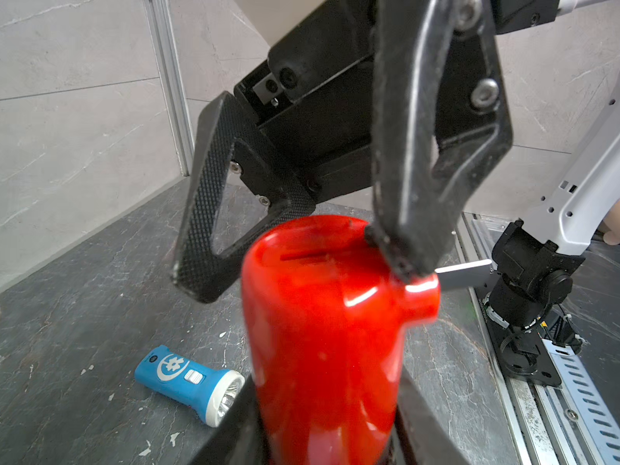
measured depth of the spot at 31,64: 42.9 cm
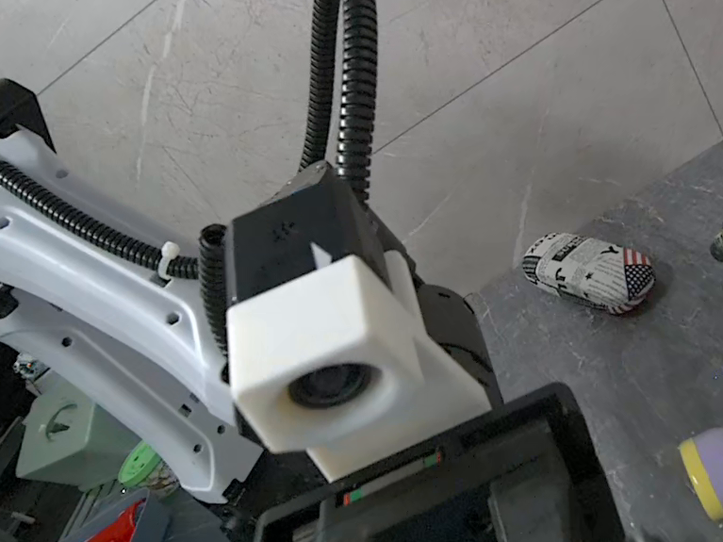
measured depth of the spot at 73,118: 75.7 cm
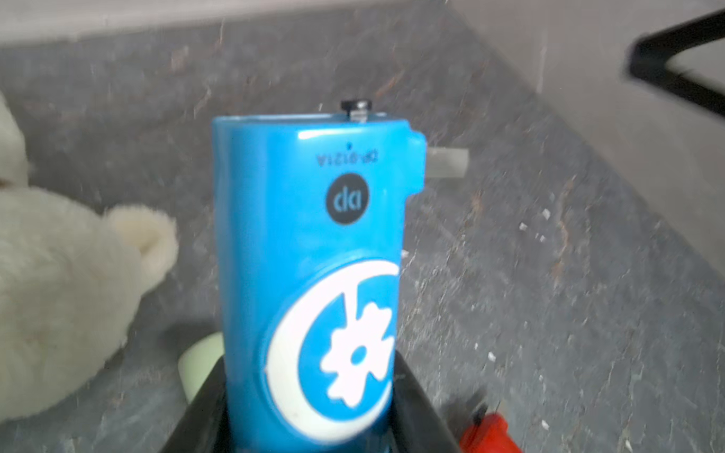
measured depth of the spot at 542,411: 33.6 cm
